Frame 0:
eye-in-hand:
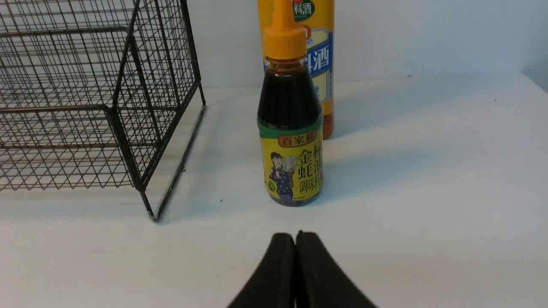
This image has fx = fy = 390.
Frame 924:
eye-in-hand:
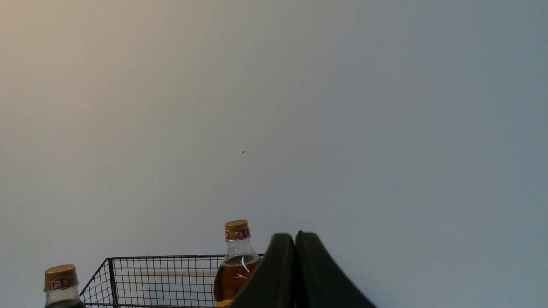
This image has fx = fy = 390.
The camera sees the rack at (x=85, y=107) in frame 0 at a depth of 287 mm.
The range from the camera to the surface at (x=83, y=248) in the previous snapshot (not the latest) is 337 mm.
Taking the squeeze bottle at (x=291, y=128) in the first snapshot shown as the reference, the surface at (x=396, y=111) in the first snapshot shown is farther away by 187 mm.
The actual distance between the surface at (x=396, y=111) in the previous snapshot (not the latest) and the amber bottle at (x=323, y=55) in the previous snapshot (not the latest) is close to 157 mm.
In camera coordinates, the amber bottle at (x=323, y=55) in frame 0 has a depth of 390 mm.
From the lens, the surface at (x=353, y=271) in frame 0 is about 298 mm away.
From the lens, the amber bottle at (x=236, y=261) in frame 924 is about 498 mm away.
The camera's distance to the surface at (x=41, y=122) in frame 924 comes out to 744 mm.
